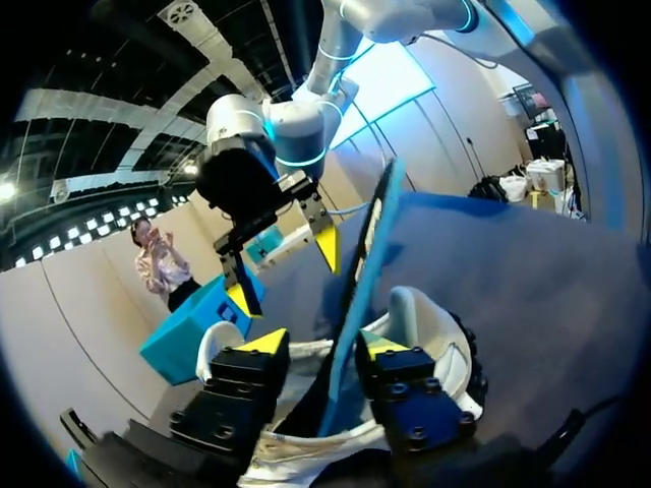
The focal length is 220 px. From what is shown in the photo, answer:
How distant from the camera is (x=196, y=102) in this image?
3.585 meters

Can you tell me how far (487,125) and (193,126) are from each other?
6206 millimetres

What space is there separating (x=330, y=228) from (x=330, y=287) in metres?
0.302

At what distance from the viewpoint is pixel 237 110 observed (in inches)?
10.26

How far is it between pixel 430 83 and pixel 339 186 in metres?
1.292

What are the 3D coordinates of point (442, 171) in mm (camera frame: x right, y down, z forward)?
(1258, -819, 1913)

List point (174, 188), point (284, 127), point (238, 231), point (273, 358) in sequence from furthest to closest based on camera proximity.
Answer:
point (174, 188), point (284, 127), point (238, 231), point (273, 358)

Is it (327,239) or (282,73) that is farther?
(282,73)

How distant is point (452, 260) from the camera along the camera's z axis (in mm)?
291

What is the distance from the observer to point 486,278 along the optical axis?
21.3cm

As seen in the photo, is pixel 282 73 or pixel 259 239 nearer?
pixel 259 239

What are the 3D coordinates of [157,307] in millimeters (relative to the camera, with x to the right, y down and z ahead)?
(-1550, 545, 1511)

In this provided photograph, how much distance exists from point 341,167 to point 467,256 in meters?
1.844

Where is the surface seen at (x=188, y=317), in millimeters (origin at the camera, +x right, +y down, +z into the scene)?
(-262, 134, 345)

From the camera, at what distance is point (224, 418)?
0.151 feet

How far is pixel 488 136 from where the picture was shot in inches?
65.56

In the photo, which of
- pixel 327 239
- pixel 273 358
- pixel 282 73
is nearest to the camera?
pixel 273 358

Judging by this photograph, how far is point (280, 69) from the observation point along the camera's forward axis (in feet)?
13.098

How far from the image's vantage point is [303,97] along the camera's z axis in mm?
1489

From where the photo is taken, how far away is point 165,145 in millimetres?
4122

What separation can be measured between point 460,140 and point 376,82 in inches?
47.94

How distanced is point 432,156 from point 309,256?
188.3cm

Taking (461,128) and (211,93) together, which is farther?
(211,93)
